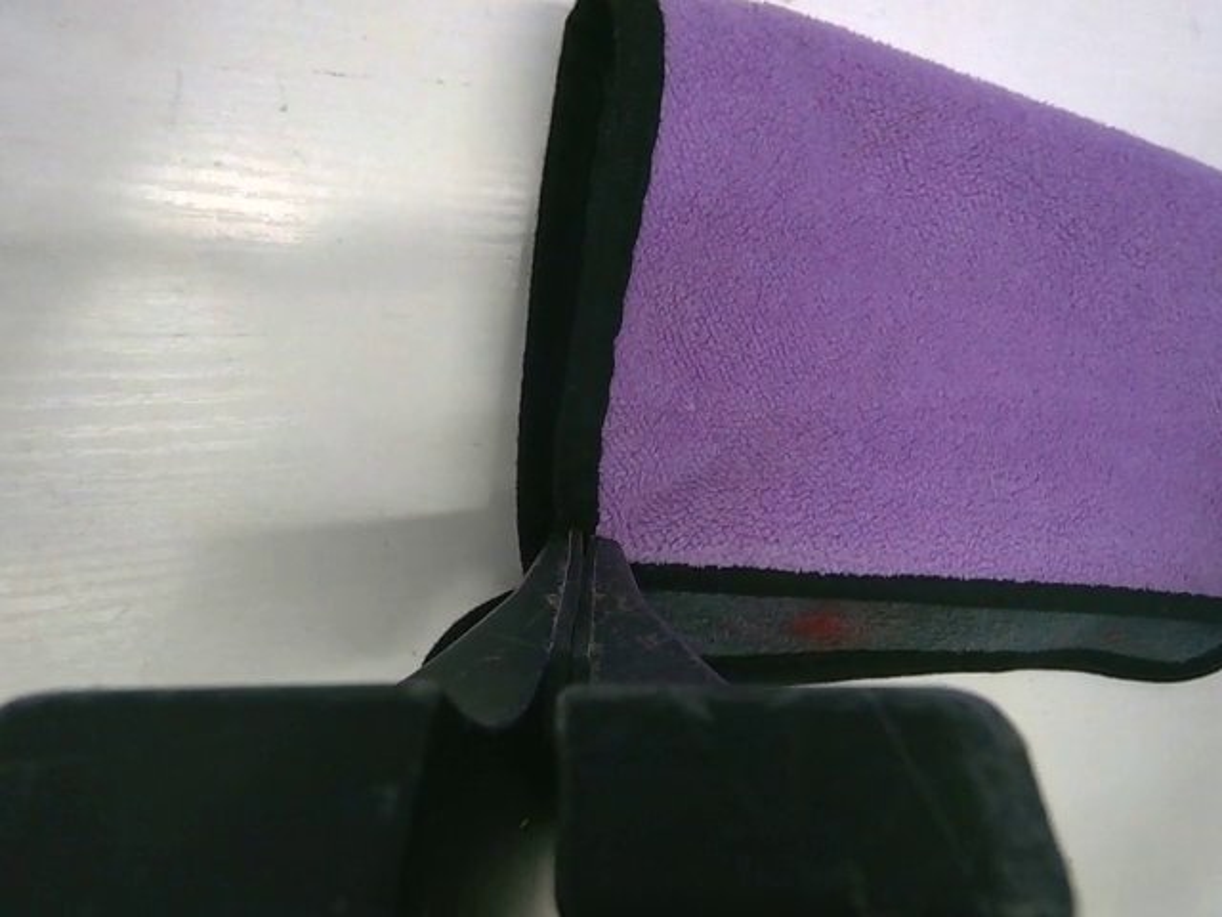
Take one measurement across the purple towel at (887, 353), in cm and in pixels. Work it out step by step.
Physical span: about 12.9 cm
Edges: (865, 601), (915, 59)
Span in pixels = sqrt((915 - 865)^2 + (601 - 59)^2) = 544 px
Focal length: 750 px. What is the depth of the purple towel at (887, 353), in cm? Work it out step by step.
Depth = focal length * physical span / span in pixels = 750 * 12.9 / 544 = 17.8 cm
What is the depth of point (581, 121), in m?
0.15
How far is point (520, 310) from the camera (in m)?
0.16
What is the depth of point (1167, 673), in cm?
25.1
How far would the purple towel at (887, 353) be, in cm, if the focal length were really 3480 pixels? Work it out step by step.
Depth = focal length * physical span / span in pixels = 3480 * 12.9 / 544 = 82.5 cm
